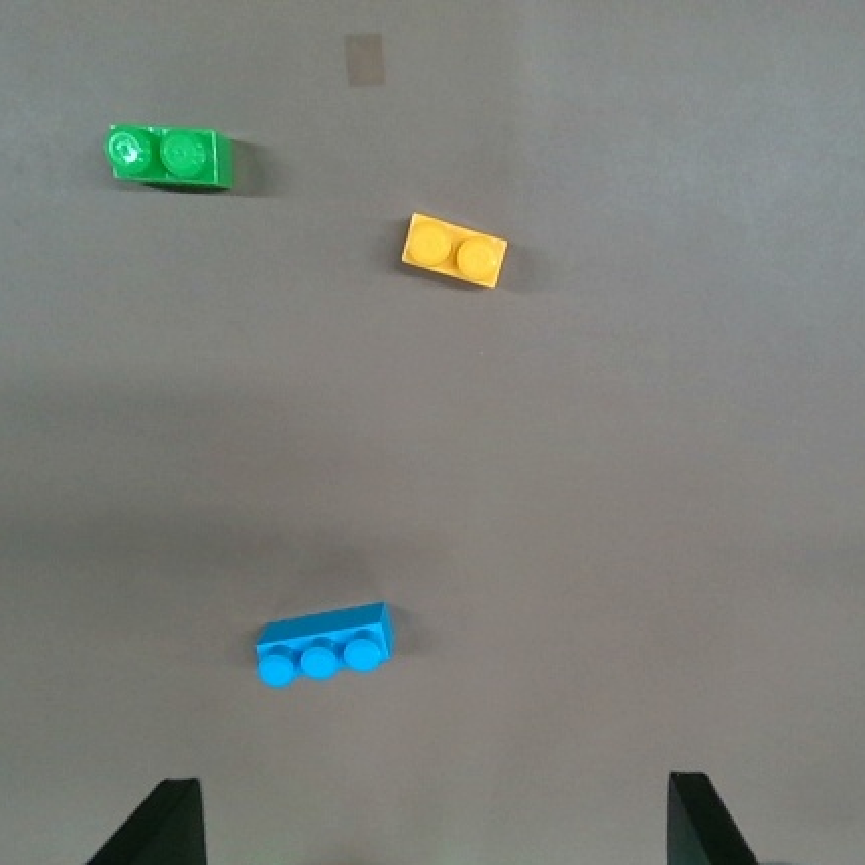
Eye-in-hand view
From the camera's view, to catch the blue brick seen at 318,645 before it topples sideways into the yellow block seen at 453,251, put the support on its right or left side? Right
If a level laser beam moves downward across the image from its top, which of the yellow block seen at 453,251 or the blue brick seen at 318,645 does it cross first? The yellow block
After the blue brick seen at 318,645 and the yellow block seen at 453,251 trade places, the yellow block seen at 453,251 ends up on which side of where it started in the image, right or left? Left
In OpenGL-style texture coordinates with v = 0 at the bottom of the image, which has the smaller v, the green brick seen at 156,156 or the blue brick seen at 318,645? The blue brick
